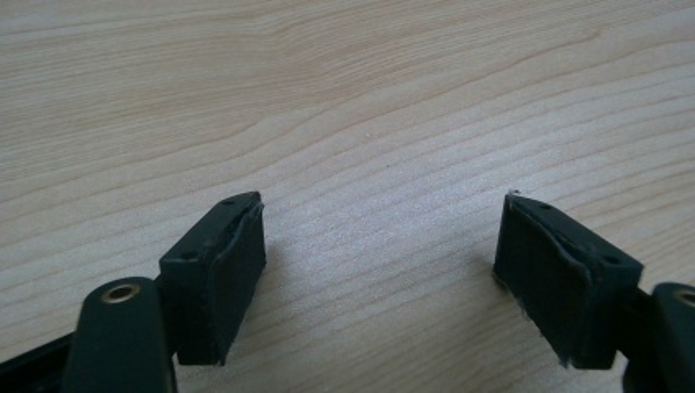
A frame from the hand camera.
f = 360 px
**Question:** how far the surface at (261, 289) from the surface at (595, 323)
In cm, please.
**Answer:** 8.6 centimetres

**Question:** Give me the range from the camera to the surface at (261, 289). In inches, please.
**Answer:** 4.4 inches

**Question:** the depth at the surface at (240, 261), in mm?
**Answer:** 81 millimetres

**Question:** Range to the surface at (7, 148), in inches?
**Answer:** 5.2 inches

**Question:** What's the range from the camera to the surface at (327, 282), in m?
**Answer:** 0.113 metres

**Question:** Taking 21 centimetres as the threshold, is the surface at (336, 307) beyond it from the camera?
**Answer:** no

